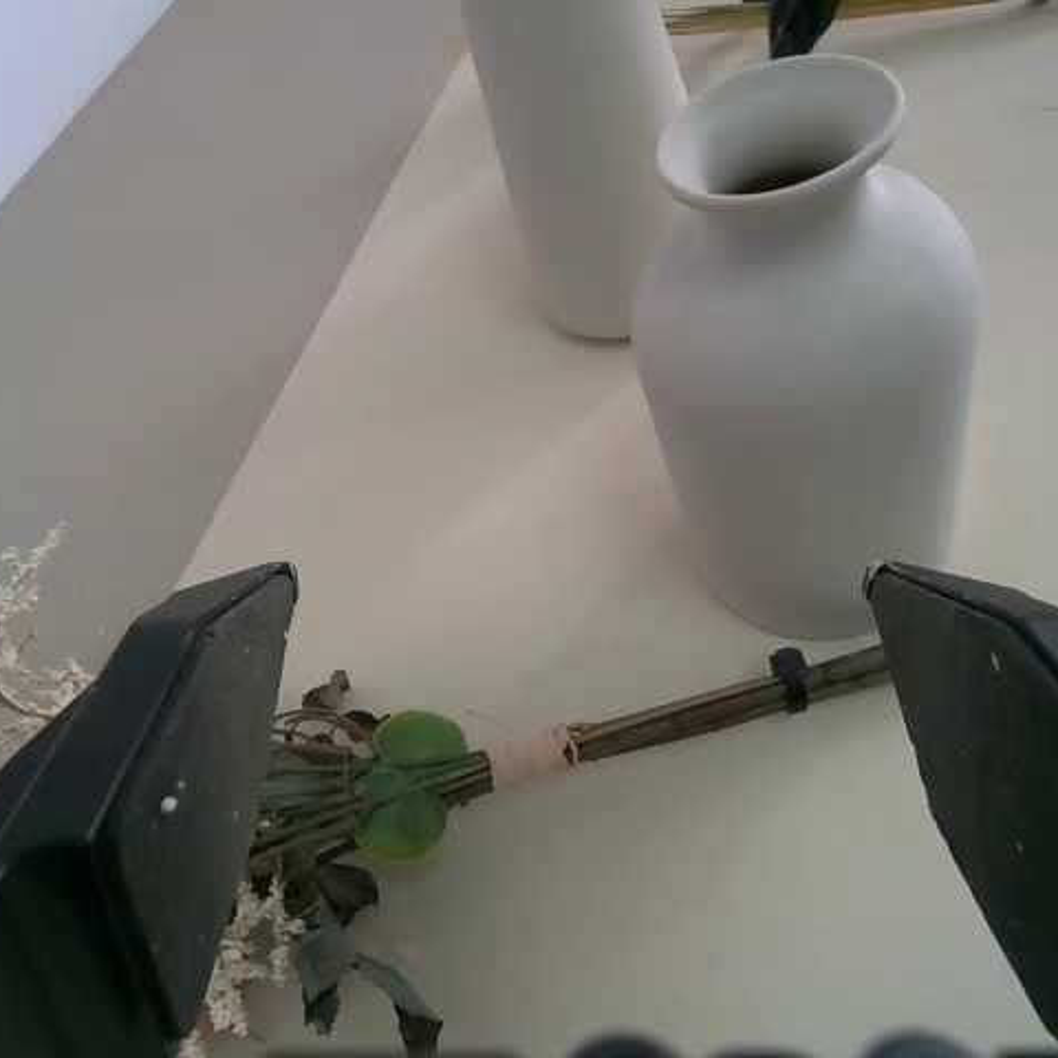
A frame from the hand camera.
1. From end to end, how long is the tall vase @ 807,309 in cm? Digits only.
14.7
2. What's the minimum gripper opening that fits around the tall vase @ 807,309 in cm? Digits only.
7.4
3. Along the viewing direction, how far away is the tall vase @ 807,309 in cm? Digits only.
17.3
